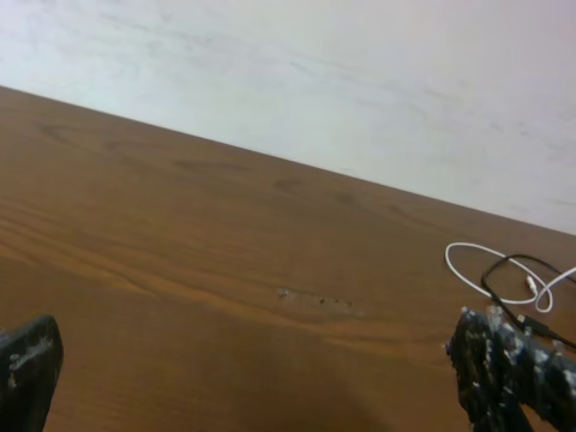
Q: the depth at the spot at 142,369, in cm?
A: ~25.8 cm
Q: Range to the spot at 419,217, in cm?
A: ~57.3 cm
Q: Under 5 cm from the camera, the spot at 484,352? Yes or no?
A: No
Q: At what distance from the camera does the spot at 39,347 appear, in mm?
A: ~79 mm
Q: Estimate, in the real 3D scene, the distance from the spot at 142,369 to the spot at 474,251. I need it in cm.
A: ~44.2 cm
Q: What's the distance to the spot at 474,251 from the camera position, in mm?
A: ~533 mm
